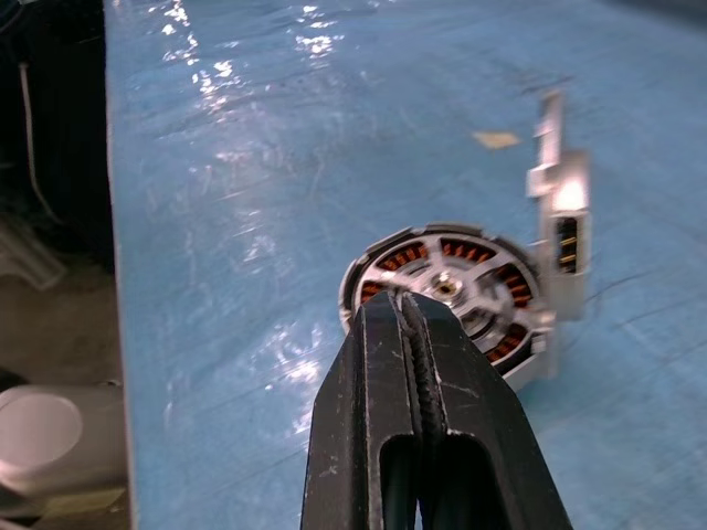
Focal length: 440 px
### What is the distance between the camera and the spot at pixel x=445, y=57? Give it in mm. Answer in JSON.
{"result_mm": 431}

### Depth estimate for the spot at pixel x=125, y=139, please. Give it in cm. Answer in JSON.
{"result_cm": 38.7}

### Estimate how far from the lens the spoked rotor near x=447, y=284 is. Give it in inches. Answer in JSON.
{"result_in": 7.2}

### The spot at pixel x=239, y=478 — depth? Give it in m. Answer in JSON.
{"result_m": 0.181}

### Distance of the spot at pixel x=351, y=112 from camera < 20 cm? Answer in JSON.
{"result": false}

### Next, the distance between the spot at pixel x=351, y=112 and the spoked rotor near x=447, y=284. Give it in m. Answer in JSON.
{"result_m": 0.238}

